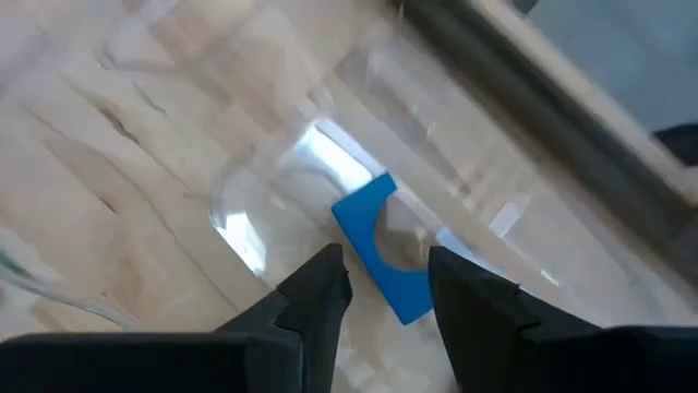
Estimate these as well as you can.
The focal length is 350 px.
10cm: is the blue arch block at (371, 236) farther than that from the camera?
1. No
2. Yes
2
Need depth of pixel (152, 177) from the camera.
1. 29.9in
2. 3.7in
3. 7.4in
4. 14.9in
3
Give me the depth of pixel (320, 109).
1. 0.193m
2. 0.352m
1
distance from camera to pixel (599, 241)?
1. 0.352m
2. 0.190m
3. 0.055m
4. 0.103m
2
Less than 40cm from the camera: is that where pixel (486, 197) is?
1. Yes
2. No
1
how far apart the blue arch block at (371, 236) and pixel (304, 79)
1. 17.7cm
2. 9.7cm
2
